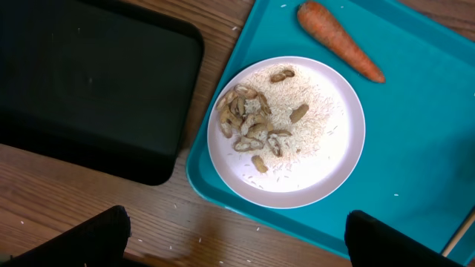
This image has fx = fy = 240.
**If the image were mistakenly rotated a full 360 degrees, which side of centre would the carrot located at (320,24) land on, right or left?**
right

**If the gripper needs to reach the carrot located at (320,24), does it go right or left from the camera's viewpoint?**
right

